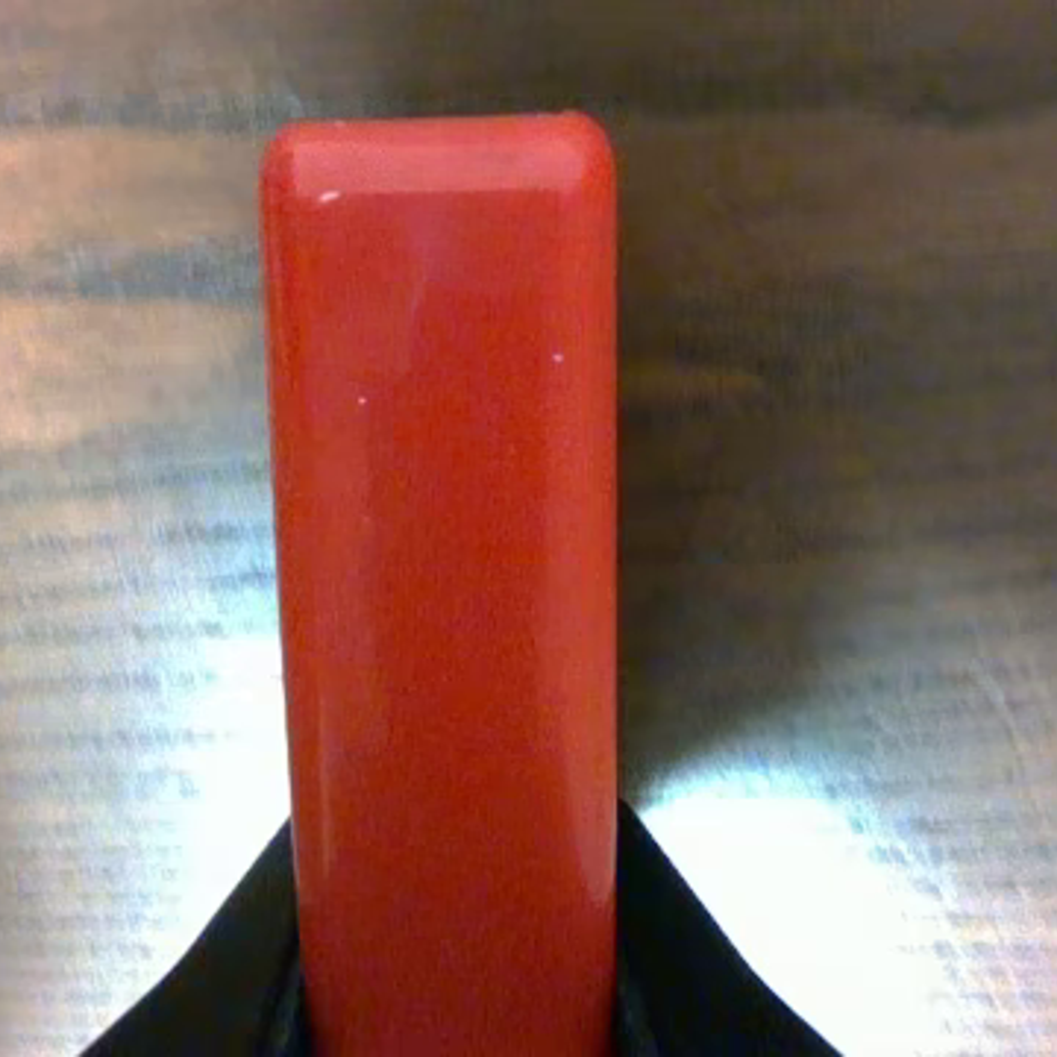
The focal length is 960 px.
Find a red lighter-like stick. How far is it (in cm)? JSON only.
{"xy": [438, 218], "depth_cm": 5.9}
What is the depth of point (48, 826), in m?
0.113
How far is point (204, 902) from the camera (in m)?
0.113
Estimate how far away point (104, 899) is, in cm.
11.5
